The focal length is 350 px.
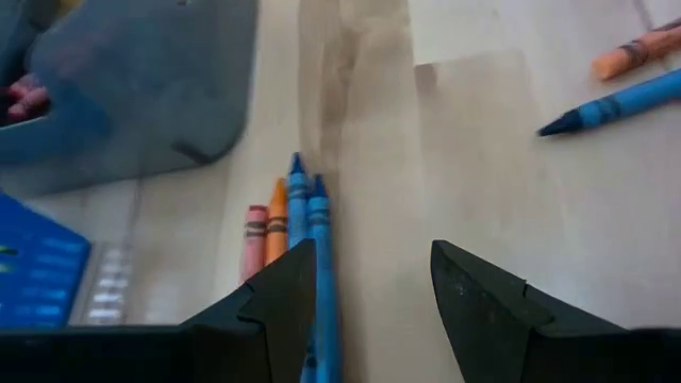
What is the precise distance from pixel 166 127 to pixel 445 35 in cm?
12.5

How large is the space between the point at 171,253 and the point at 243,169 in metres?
0.05

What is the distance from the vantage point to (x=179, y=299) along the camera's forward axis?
0.473ft

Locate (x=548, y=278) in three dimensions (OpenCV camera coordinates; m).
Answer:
(0.064, 0.026, 0.108)

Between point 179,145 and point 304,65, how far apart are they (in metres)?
0.07

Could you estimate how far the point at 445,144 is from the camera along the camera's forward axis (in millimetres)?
134

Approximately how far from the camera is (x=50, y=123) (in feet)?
0.41

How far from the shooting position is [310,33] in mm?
179

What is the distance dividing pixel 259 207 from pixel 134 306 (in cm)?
7.2

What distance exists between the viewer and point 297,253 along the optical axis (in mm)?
92

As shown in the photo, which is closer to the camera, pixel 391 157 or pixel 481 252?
pixel 481 252

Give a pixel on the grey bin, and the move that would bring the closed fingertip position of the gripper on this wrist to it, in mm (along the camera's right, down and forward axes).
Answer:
(139, 96), offset (-82, -54, 11)

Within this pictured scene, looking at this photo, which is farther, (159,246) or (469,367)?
(159,246)

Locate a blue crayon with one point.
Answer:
(322, 287)

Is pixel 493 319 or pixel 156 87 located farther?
pixel 156 87

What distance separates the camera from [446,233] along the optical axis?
4.80 inches

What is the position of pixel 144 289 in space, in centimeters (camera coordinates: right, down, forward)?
(-8.8, 4.2, 15.1)

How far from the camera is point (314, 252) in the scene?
99mm

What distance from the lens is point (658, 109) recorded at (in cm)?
11.6
